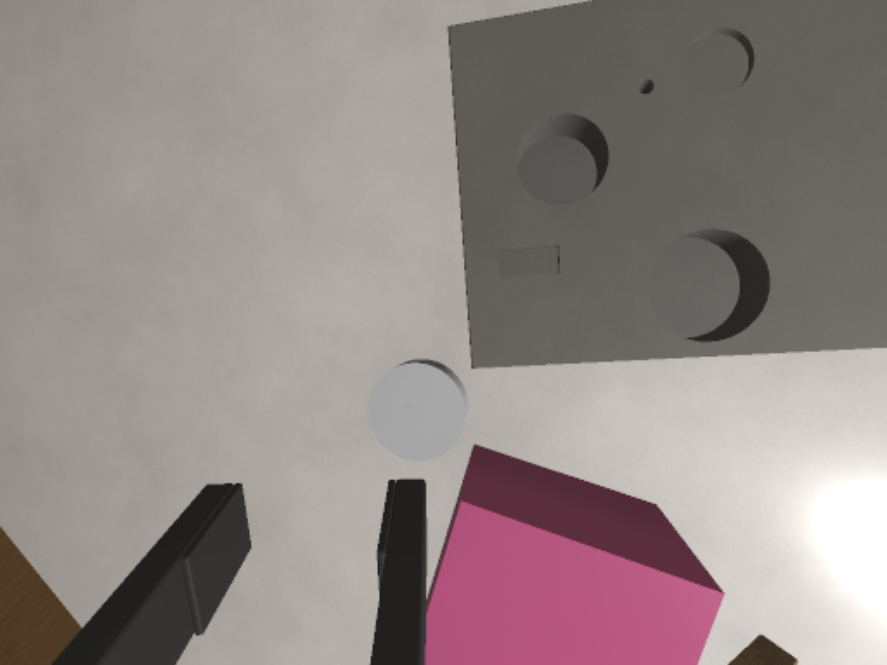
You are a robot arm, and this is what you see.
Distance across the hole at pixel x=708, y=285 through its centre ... 1.5 inches
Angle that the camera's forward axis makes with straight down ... 9°
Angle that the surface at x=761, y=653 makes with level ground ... 90°
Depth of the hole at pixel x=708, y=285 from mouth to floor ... 0.7 inches
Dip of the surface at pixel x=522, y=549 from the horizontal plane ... 0°
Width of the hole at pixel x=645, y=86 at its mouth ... 0.2 inches
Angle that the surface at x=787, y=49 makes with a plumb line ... 90°
